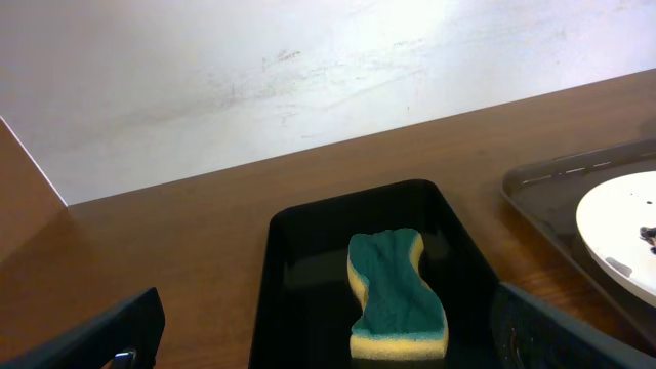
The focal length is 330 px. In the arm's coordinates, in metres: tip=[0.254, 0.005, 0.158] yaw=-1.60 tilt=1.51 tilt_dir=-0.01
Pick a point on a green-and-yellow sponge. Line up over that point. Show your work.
Green-and-yellow sponge: pixel (400, 332)
Going straight down, the gripper lands: below the picture
Error right in the picture ≈ 0.021 m
Error up in the picture ≈ 0.083 m
Picture right, in the arm's axes = (cos(yaw), sin(yaw)) = (cos(-1.60), sin(-1.60)) = (-0.029, -1.000)
Picture up, in the arm's axes = (-sin(yaw), cos(yaw)) = (1.000, -0.029)
Move = error right · picture right + error up · picture up = 0.021 · (-0.029, -1.000) + 0.083 · (1.000, -0.029) = (0.082, -0.023) m
Target = tip + move = (0.254, 0.005) + (0.082, -0.023) = (0.336, -0.018) m
Length of the move = √(0.082² + (-0.023)²) = 0.085 m
Lined up before the move (within 0.02 m)? 0.085 ≥ 0.02, so no
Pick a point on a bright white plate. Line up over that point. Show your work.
Bright white plate: pixel (616, 210)
Going straight down, the gripper lands: below the picture
Error right in the picture ≈ 0.244 m
Error up in the picture ≈ 0.195 m
Picture right, in the arm's axes = (cos(yaw), sin(yaw)) = (cos(-1.60), sin(-1.60)) = (-0.029, -1.000)
Picture up, in the arm's axes = (-sin(yaw), cos(yaw)) = (1.000, -0.029)
Move = error right · picture right + error up · picture up = 0.244 · (-0.029, -1.000) + 0.195 · (1.000, -0.029) = (0.188, -0.250) m
Target = tip + move = (0.254, 0.005) + (0.188, -0.250) = (0.442, -0.245) m
Length of the move = √(0.188² + (-0.250)²) = 0.313 m
Lined up before the move (within 0.02 m)? 0.313 ≥ 0.02, so no
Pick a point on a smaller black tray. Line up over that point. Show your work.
Smaller black tray: pixel (309, 309)
Going straight down, the gripper lands: below the picture
Error right in the picture ≈ -0.057 m
Error up in the picture ≈ 0.145 m
Picture right, in the arm's axes = (cos(yaw), sin(yaw)) = (cos(-1.60), sin(-1.60)) = (-0.029, -1.000)
Picture up, in the arm's axes = (-sin(yaw), cos(yaw)) = (1.000, -0.029)
Move = error right · picture right + error up · picture up = -0.057 · (-0.029, -1.000) + 0.145 · (1.000, -0.029) = (0.147, 0.053) m
Target = tip + move = (0.254, 0.005) + (0.147, 0.053) = (0.401, 0.058) m
Length of the move = √(0.147² + 0.053²) = 0.156 m
Lined up before the move (within 0.02 m)? 0.156 ≥ 0.02, so no
